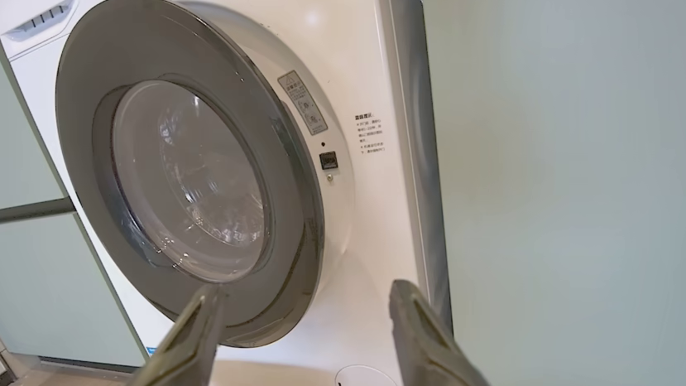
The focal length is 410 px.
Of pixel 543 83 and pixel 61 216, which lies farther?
pixel 61 216

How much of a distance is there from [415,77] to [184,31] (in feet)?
0.872

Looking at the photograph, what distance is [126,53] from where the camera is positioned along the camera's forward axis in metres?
0.523

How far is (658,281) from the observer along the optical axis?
1.619 feet

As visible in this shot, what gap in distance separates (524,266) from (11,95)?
84.7 cm

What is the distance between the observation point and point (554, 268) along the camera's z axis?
519mm

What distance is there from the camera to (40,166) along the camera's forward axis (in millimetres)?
702

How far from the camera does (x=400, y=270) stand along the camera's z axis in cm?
56.7

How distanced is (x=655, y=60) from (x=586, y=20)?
0.077 meters

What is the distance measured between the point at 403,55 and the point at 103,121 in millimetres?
456

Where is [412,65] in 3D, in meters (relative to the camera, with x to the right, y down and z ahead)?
(0.078, -0.143, 0.481)

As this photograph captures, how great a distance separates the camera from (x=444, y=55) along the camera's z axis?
461 millimetres

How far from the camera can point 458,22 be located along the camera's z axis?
44.7cm

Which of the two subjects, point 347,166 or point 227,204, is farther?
point 227,204

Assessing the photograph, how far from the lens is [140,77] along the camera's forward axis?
546 millimetres

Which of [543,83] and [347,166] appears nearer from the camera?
[543,83]

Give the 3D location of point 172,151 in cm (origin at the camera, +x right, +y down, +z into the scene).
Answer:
(-27.1, -6.7, 62.9)

